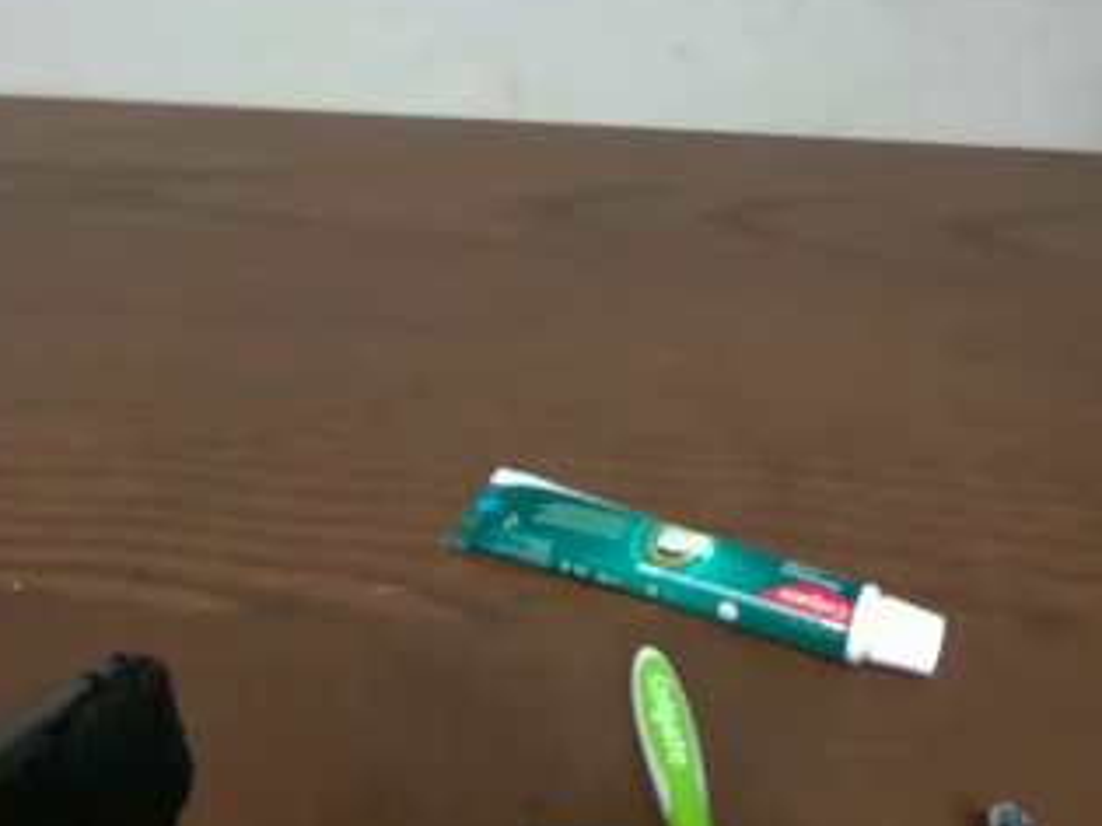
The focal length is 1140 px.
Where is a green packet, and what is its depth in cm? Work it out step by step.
Position in the image: (540, 526)
Edge pixels: (473, 505), (939, 643)
Size in the image = √((939 - 473)² + (643 - 505)²) = 486 px
Physical size ≈ 14.1 cm
Depth = focal length × physical size / size in the image = 1140 × 14.1 / 486 = 33.1 cm
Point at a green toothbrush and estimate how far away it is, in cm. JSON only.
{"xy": [659, 691], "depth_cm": 28.0}
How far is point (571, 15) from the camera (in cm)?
58.3
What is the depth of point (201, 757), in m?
0.273
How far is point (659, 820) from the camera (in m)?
0.269
